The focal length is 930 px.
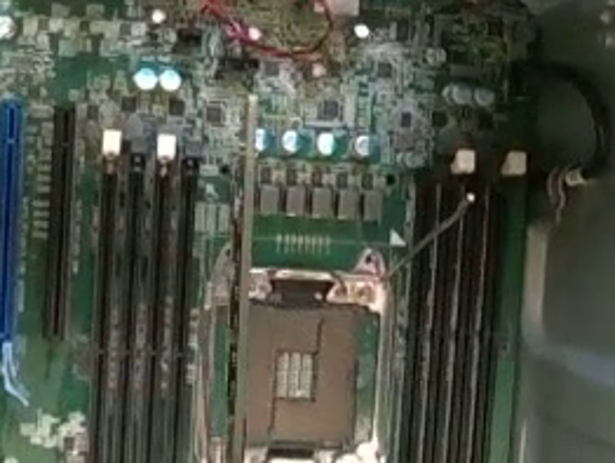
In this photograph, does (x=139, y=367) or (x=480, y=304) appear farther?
(x=480, y=304)

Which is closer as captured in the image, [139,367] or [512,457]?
[139,367]

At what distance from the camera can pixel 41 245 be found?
0.352 metres

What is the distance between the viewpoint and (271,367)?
37.4 cm

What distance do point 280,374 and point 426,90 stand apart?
128 millimetres

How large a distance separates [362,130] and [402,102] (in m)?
0.020

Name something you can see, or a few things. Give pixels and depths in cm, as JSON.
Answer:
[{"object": "square silver processor socket", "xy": [301, 367], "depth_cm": 37.7}]

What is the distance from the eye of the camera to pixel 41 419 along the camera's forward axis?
353 mm

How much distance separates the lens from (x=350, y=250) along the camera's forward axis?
0.380m

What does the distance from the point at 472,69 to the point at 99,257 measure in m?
0.168

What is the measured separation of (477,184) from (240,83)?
0.339ft

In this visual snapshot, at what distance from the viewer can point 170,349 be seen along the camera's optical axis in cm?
36.2

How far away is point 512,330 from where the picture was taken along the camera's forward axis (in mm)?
396

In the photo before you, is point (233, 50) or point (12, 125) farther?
point (233, 50)

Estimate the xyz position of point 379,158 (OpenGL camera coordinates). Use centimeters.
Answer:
(2.7, 2.9, -38.2)

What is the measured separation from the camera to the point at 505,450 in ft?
1.311

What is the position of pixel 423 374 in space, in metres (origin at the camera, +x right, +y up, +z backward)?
(0.046, -0.059, -0.388)

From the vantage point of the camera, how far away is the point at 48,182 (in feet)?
1.155
